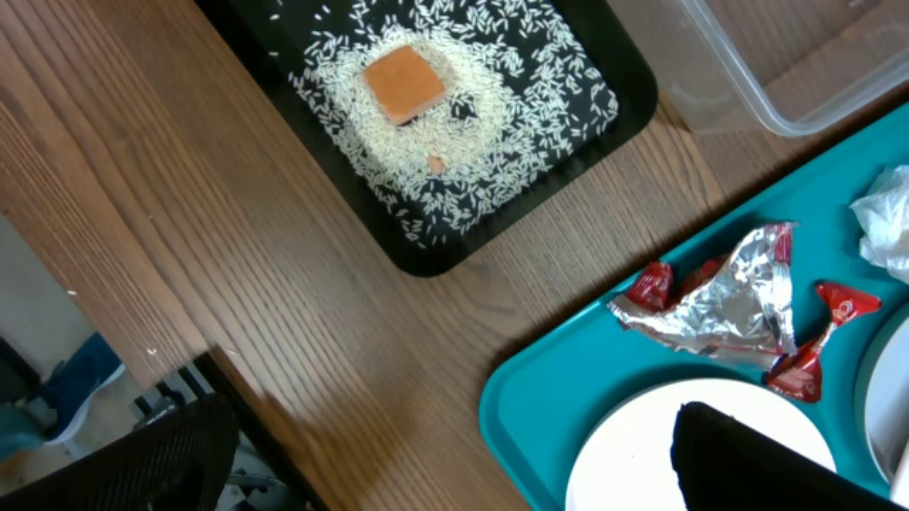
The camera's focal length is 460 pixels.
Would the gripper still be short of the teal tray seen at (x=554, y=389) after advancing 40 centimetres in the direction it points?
No

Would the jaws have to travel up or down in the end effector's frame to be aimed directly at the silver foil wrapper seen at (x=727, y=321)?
Down

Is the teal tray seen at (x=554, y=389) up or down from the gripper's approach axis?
Down

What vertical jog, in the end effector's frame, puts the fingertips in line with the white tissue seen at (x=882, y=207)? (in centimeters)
Down by 2.6 centimetres

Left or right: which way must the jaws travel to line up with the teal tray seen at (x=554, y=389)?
Right

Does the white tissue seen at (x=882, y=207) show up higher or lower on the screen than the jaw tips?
Higher

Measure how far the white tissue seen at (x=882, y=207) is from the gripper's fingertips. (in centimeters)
33.6 centimetres

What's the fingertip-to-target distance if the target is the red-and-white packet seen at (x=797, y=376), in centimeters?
31.7 centimetres

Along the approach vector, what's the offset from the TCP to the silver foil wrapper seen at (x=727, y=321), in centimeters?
17.7 centimetres

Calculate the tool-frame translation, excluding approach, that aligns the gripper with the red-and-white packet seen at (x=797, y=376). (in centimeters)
Right by 23.0 centimetres, down by 13.5 centimetres

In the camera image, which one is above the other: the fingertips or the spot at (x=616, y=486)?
The fingertips

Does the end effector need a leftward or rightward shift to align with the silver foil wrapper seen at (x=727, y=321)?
Right

